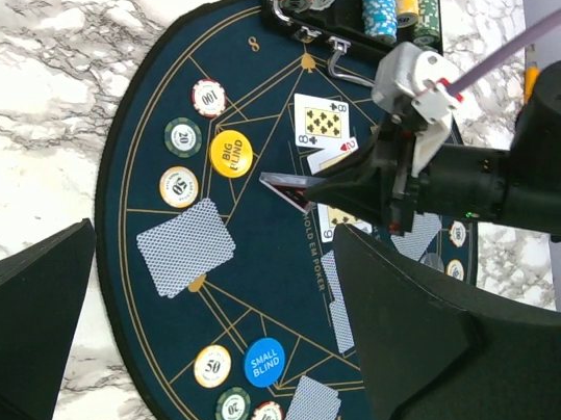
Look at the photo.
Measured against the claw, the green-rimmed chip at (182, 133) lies left.
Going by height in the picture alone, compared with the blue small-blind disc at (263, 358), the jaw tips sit higher.
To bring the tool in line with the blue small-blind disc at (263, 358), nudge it right.
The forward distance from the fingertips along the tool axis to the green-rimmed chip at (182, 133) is 21.5 cm.
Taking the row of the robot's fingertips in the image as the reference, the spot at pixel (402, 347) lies below it.
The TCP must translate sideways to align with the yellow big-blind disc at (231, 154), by 0.7 cm right.
